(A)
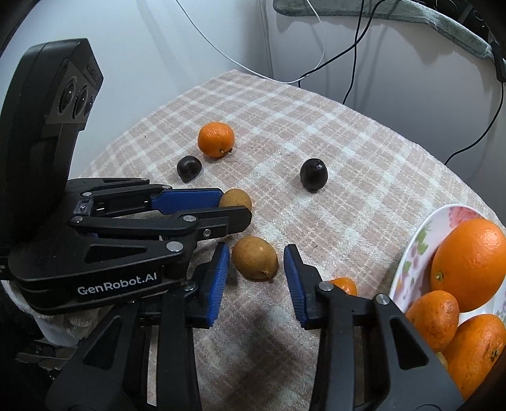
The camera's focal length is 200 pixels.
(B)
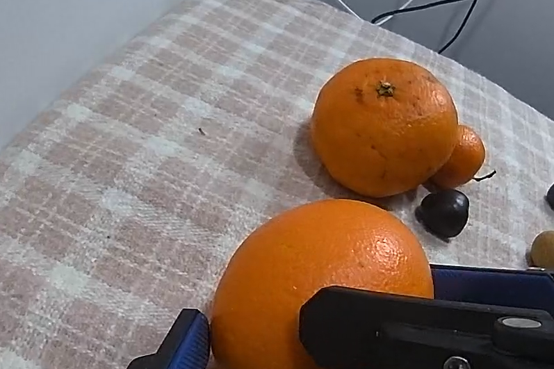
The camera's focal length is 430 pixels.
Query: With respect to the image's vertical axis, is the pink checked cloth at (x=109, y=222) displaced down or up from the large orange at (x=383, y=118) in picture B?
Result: Down
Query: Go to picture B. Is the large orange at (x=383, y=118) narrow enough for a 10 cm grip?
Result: Yes
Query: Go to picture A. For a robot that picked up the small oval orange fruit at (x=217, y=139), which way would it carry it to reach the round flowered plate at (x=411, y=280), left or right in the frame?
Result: Right
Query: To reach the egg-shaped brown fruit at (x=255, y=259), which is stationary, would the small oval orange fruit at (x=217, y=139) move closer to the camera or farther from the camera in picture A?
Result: Closer
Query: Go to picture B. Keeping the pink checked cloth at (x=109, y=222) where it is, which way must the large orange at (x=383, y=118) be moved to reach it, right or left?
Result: Left
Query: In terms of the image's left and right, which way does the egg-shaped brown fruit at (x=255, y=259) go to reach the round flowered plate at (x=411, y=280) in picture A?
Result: Right
